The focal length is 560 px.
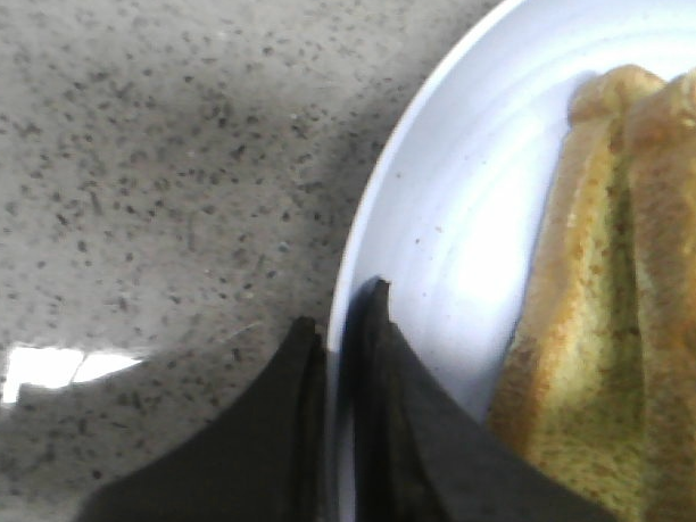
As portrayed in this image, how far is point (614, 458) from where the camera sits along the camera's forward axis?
0.140 m

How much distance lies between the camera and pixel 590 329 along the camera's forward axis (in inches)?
5.38

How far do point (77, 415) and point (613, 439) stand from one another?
12.8 cm

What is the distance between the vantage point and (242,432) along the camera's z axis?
7.6 cm

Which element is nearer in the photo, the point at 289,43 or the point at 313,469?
the point at 313,469

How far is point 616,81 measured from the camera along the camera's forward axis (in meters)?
0.151

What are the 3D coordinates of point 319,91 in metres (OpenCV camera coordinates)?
(-0.007, -0.044, 0.142)

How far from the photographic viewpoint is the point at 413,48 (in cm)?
14.7

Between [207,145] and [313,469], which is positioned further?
[207,145]

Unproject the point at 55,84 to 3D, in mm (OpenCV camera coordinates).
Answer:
(-68, -41, 130)

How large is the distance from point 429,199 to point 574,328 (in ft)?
0.155

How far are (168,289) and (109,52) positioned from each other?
2.30 inches

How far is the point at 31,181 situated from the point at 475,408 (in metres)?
0.124

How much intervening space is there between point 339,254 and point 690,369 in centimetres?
8.2

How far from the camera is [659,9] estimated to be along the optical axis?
0.502 ft

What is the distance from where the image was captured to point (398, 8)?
146 mm

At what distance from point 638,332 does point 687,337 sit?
1.5cm

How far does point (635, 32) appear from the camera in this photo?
0.512ft

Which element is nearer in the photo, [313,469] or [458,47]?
[313,469]

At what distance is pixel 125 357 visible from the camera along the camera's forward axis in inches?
5.16

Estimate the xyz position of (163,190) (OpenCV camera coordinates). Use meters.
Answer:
(-0.044, -0.017, 0.134)
